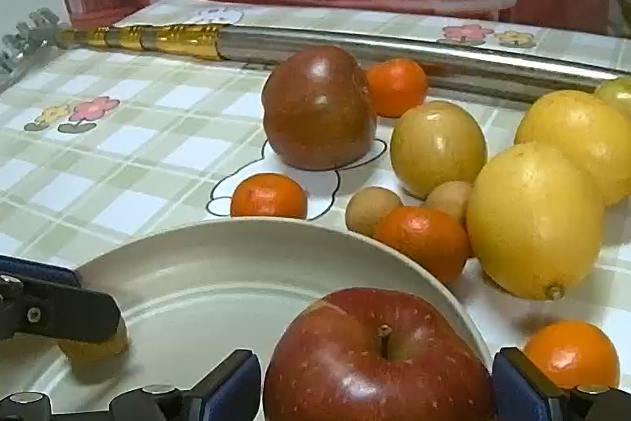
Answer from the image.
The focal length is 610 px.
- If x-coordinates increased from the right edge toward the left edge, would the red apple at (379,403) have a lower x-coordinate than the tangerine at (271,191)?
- yes
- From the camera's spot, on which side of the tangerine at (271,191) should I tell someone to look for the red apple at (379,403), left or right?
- right
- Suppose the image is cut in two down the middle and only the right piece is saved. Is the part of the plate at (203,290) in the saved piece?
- no
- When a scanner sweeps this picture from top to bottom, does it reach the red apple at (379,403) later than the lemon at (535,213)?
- yes
